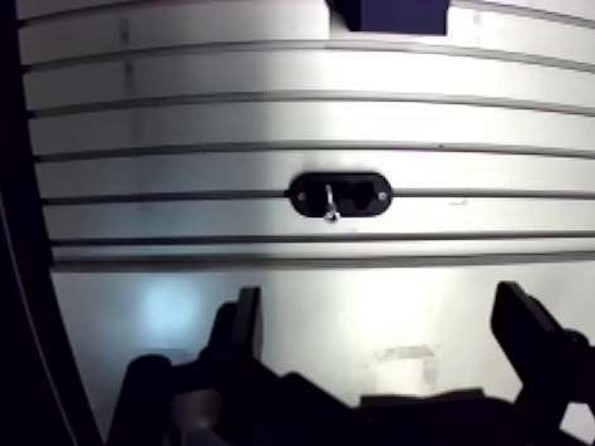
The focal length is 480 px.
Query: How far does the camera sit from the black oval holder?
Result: I'd say 19 inches.
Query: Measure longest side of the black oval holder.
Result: About 4 inches, I think.
